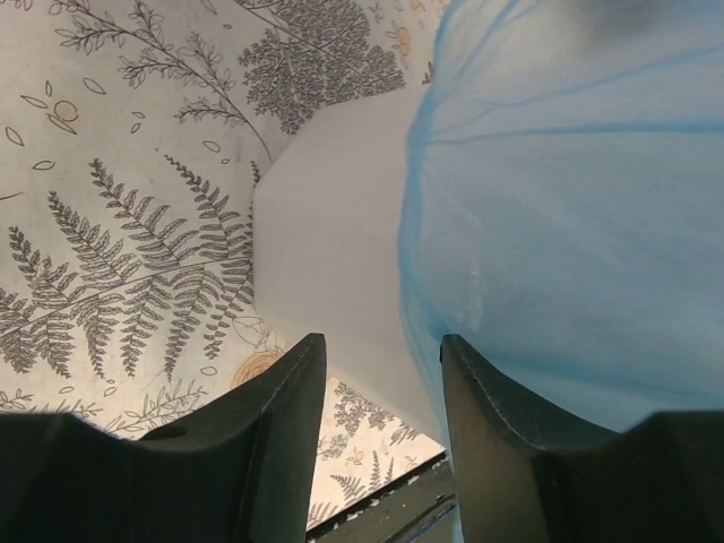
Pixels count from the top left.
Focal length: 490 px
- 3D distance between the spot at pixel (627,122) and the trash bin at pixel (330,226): 112 millimeters
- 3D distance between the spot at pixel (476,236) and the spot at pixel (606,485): 116 millimeters
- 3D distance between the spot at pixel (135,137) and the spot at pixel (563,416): 192 millimeters
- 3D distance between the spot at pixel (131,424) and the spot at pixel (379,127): 171 millimeters
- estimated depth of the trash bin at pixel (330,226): 199 millimeters
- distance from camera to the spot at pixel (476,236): 153 millimeters
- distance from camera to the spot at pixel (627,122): 133 millimeters
